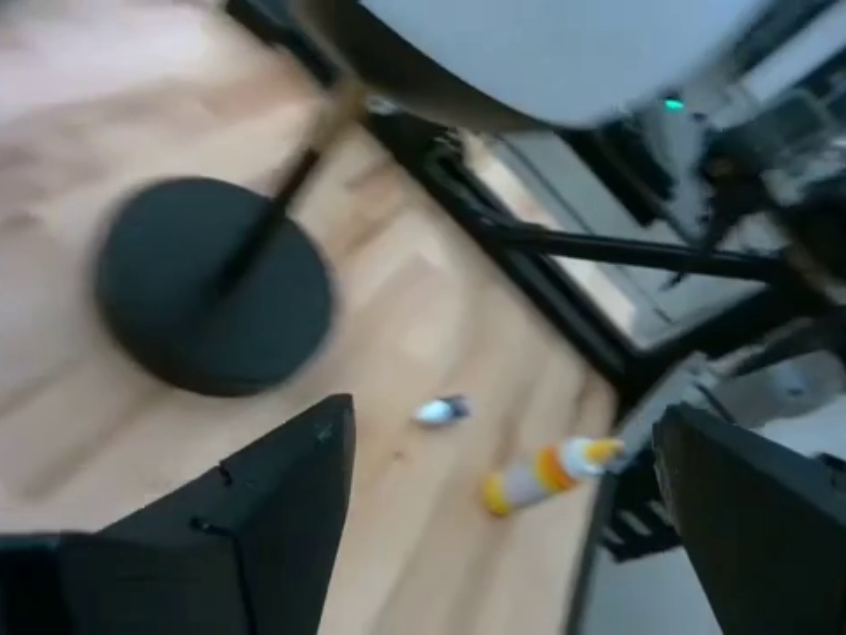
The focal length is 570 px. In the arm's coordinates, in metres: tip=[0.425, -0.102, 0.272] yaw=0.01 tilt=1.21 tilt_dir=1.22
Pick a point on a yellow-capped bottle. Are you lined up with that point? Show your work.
Yellow-capped bottle: pixel (570, 461)
Where the gripper would land if it went straight down: below the image
Gap right in the image ~ 0.224 m
Gap up in the image ~ 0.129 m
Image right, in the arm's axes = (cos(yaw), sin(yaw)) = (cos(0.01), sin(0.01)) = (1.000, 0.010)
Image up, in the arm's axes = (-sin(yaw), cos(yaw)) = (-0.010, 1.000)
Move = gap right * image right + gap up * image up = 0.224 * (1.000, 0.010) + 0.129 * (-0.010, 1.000) = (0.223, 0.131) m
New position = tip + move = (0.425, -0.102) + (0.223, 0.131) = (0.648, 0.029) m
Distance to move = sqrt(0.223**2 + 0.131**2) = 0.259 m
Lined up (within 0.02 m)? 0.259 >= 0.02, so no
